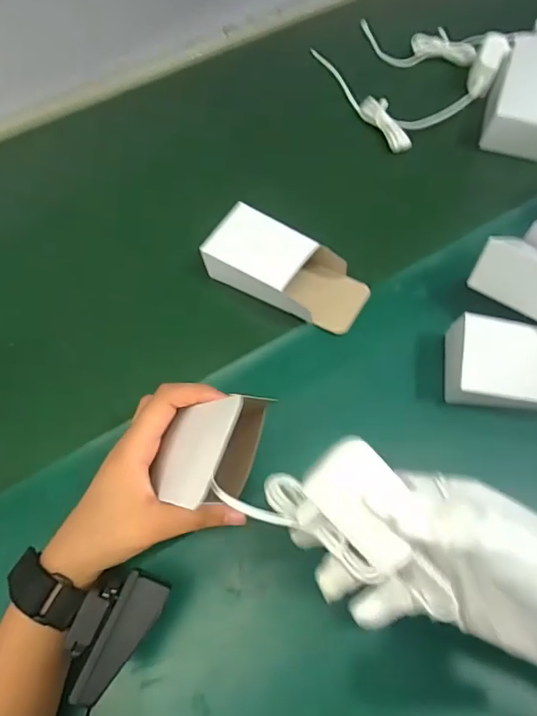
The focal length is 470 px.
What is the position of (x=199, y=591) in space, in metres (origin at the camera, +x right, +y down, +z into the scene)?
(-0.051, 0.172, 0.349)

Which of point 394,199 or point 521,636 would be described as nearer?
point 521,636

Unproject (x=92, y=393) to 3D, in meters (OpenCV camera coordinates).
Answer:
(-0.211, 0.042, 0.565)

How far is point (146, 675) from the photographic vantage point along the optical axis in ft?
1.08

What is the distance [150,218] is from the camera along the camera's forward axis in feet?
1.94

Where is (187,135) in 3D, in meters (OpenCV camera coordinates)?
(-0.101, -0.277, 0.586)

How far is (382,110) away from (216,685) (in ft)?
1.84

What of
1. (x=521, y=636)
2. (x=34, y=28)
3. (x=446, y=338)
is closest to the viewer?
(x=521, y=636)

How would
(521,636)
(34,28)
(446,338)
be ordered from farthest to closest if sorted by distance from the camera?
(34,28), (446,338), (521,636)

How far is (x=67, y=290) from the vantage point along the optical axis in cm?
55.8

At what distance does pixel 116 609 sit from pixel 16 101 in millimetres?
560

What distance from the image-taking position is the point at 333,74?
0.56 metres

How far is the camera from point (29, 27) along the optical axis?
1.673ft

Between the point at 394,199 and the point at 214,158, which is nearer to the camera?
the point at 394,199

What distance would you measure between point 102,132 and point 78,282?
18.0 centimetres

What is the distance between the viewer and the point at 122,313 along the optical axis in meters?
0.59

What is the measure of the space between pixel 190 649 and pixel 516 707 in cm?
21.8

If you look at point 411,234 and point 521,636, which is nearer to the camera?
point 521,636

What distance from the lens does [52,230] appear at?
54.9 cm

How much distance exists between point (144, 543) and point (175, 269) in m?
0.39

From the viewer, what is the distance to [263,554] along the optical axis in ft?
1.15

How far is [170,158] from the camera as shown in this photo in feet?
1.93

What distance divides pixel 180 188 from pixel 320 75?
0.21 metres
